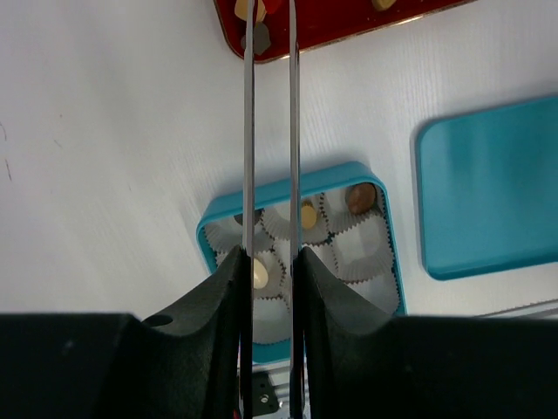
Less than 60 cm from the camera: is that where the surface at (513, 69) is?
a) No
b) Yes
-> b) Yes
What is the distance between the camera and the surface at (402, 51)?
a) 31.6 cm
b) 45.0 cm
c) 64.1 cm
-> a) 31.6 cm
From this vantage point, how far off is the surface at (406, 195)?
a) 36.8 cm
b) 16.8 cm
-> a) 36.8 cm
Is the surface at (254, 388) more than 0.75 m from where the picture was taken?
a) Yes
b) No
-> b) No
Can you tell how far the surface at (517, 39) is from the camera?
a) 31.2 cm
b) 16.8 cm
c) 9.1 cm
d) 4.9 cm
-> a) 31.2 cm
